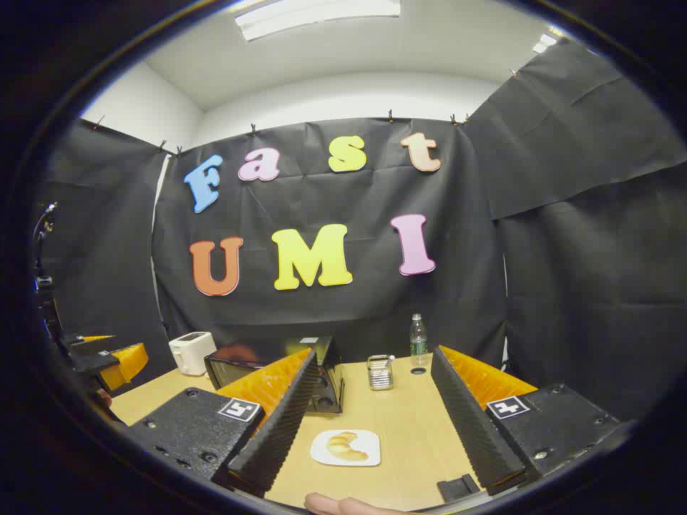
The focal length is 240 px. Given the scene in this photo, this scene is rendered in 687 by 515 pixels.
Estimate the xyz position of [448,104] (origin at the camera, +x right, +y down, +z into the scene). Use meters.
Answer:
(0.901, -1.625, 1.510)

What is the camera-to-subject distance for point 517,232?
0.822m

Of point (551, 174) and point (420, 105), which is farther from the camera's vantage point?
point (420, 105)

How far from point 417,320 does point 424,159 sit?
0.950m

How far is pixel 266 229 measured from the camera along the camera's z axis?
1067 mm

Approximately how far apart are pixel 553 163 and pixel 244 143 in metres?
1.639

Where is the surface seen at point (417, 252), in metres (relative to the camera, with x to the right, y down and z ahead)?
(0.328, -0.028, 0.987)

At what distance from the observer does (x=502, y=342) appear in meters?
0.869

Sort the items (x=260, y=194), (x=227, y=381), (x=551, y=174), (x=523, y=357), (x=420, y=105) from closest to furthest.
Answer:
(x=227, y=381) < (x=551, y=174) < (x=523, y=357) < (x=260, y=194) < (x=420, y=105)

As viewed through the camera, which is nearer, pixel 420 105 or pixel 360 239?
pixel 360 239

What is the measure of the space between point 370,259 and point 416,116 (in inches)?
45.34

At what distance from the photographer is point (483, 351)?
0.877 meters

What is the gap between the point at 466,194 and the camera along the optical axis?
1017mm

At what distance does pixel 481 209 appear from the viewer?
0.991 meters

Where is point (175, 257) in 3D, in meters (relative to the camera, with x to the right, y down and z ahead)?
(-0.939, -0.009, 1.027)

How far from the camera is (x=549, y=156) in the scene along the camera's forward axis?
55.3cm

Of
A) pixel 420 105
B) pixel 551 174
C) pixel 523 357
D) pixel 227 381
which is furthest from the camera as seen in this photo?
pixel 420 105

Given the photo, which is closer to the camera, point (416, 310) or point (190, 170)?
point (416, 310)

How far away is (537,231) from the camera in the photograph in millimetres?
699

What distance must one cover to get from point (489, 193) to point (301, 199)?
3.184 feet

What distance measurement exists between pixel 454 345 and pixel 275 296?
85.8cm

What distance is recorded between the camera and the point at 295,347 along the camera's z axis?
0.603 metres

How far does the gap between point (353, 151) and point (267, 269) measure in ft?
2.727
